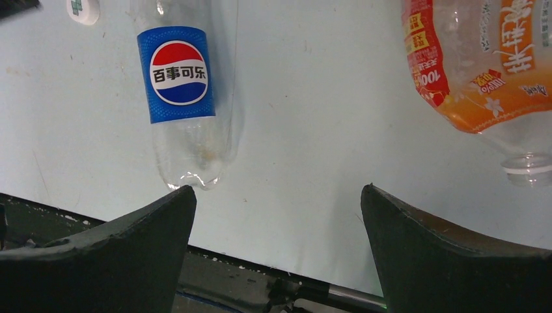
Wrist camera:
<question>From the wrist camera's view, if the gripper slides right, is it moving toward or away from the orange-labelled bottle seen at <482, 59>?</question>
<answer>toward</answer>
<question>Would the orange-labelled bottle seen at <482, 59> have to move leftward in the image to sit directly above or below the black base rail seen at <215, 274>?</question>
<answer>yes</answer>
<question>If the camera focused exactly on the black base rail seen at <215, 274>, would the orange-labelled bottle seen at <482, 59> be blurred because it lies in front of the focus or behind the focus?</question>
<answer>in front of the focus</answer>
<question>If the true camera distance of the orange-labelled bottle seen at <482, 59> were mistakenly recorded as the distance of the black base rail seen at <215, 274>, would the recorded value for the black base rail seen at <215, 274> be too low or too high?</question>
<answer>too low</answer>
